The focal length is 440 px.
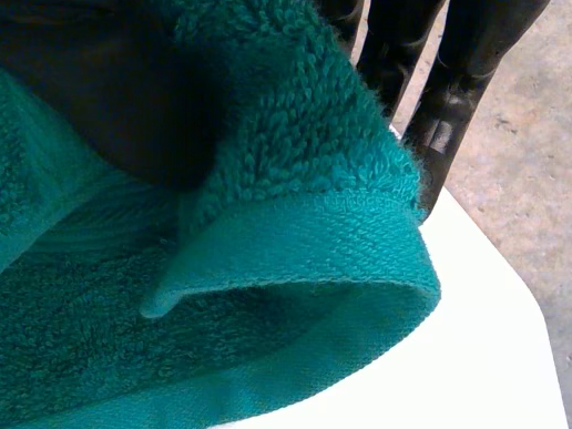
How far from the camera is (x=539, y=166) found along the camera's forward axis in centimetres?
55.9

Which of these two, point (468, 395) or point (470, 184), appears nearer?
point (468, 395)

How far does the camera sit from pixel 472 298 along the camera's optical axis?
0.430m

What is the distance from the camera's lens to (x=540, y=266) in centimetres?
60.3

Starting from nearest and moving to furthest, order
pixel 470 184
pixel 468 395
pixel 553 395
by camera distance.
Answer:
pixel 468 395 < pixel 553 395 < pixel 470 184

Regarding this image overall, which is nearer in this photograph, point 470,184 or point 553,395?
point 553,395

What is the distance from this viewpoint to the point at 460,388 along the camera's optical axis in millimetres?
309

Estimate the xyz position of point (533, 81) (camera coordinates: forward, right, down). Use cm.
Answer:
(52.8, 29.5, -15.9)

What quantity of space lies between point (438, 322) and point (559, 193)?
0.331 meters

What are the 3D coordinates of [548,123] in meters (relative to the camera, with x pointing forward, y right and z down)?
(0.538, 0.318, -0.111)

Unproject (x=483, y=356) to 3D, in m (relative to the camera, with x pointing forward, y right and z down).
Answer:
(0.370, 0.166, 0.119)

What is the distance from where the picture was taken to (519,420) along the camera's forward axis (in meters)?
0.353

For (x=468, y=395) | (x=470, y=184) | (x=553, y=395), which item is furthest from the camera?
(x=470, y=184)

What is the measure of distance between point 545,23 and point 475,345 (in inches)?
14.88

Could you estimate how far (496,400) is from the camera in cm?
34.2

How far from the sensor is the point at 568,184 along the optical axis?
554 mm

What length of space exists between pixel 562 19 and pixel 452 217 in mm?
251

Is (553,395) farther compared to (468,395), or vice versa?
(553,395)

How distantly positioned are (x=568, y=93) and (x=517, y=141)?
7.4 centimetres

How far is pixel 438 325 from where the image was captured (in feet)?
1.128

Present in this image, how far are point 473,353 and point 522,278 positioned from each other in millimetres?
311

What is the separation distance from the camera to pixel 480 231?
23.64 inches

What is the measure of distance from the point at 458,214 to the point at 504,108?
0.470ft
